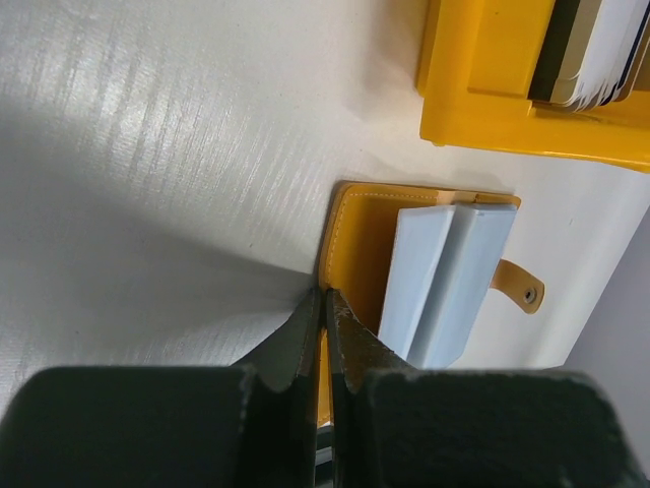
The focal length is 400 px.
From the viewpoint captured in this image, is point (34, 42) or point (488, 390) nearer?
point (488, 390)

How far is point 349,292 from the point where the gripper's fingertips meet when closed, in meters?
0.015

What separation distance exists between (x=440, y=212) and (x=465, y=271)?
3.6cm

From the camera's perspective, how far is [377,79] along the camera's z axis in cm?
13.3

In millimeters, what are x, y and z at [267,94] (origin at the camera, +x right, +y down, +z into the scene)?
(-15, -42, 109)

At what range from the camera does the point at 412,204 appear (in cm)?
16.2

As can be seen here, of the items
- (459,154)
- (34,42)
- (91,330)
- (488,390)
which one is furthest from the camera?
(459,154)

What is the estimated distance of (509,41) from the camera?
0.103 meters

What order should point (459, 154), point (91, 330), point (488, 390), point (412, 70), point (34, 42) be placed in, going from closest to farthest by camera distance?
point (488, 390) → point (34, 42) → point (91, 330) → point (412, 70) → point (459, 154)

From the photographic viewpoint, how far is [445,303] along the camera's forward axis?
17.6cm

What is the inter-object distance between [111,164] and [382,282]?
0.366 ft

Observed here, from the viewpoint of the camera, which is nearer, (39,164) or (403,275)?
(39,164)

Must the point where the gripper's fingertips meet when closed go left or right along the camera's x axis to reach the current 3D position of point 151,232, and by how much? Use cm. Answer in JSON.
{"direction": "left", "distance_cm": 4.2}

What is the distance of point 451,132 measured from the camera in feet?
0.346

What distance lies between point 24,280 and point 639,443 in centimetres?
84.0

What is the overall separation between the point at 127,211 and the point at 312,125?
5.9cm

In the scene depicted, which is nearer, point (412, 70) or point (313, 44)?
point (313, 44)

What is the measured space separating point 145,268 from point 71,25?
0.056 meters

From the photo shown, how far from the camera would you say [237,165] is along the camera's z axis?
111mm

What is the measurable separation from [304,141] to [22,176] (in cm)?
7.2

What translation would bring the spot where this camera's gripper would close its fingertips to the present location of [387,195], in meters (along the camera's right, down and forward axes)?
(0.026, -0.037, 0.001)

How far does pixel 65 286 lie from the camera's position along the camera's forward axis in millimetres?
94

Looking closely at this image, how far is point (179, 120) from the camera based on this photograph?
3.78 inches

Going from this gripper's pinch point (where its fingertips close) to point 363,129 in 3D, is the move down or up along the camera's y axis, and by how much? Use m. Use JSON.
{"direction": "up", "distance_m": 0.058}

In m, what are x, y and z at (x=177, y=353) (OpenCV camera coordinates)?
(-0.044, 0.032, 0.123)

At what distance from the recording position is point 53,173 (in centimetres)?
8.4

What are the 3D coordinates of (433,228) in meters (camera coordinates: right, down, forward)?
(0.044, -0.008, 0.156)
